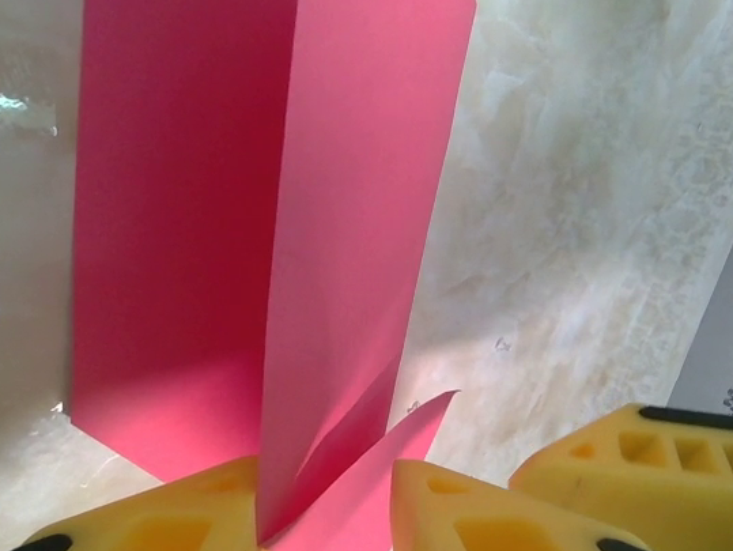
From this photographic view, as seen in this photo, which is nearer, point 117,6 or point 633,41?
point 117,6

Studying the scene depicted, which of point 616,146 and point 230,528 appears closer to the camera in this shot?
point 230,528

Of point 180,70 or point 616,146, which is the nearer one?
point 180,70

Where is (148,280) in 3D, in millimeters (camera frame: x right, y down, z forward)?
(-35, 1, 83)

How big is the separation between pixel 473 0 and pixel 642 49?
12.5 centimetres

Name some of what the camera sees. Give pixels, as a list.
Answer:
- sheet [352, 161]

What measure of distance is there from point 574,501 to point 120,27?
0.131m

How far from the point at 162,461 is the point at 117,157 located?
0.053 meters

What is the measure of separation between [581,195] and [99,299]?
0.203 metres

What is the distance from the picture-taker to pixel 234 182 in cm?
7.6

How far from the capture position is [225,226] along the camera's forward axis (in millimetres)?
78

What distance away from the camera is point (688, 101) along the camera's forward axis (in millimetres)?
298

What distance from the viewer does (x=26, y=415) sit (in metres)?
0.090

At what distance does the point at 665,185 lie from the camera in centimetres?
31.7

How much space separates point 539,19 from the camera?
16.7cm

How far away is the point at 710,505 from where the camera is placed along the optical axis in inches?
4.61

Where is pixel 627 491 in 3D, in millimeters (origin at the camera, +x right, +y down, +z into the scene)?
(57, 48, 120)

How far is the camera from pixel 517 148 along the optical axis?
0.183 meters
